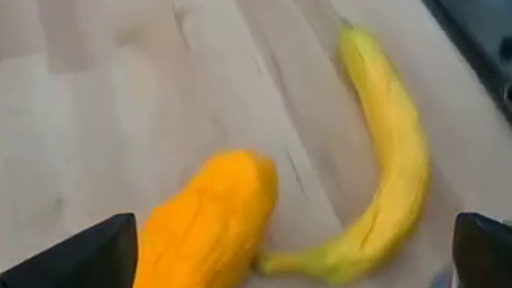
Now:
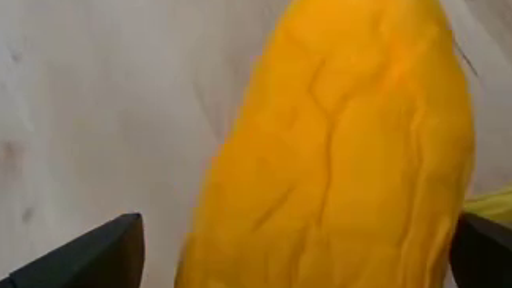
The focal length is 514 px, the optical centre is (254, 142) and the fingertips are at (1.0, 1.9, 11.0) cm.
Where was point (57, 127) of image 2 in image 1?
[84, 195]
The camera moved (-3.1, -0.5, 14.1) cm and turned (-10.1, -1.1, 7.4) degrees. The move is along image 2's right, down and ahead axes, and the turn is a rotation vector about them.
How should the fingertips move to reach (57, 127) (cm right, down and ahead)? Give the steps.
Match in image 1: (84, 195)
Lens distortion: small
Without the rotation = (84, 195) rotated by (10.1, 1.1, -7.4) degrees = (98, 125)
Parallax in x = 98 - 57 = 41 px
Pixels from centre = 98 - 254 = -156 px
Depth = (focal length · move right - pixels from centre · move ahead) / parallax = (514 · (-3.1) - (-156) · 14.1) / 41 = (-1593.4 - (-2199.6)) / 41 = 606.2 / 41 = 14.8 cm
Right of the camera = (x - centre x) · depth / focal length = (57 - 254) · 14.8 / 514 = -5.7 cm
Down from the camera = (y - centre y) · depth / focal length = (127 - 142) · 14.8 / 514 = -0.4 cm
From the fingertips = (right, down, depth) - fingertips = (-5.7, -0.4, 14.8) - (1.0, 1.9, 11.0) = (-6.7, -2.3, 3.8) cm
Between the fingers? no
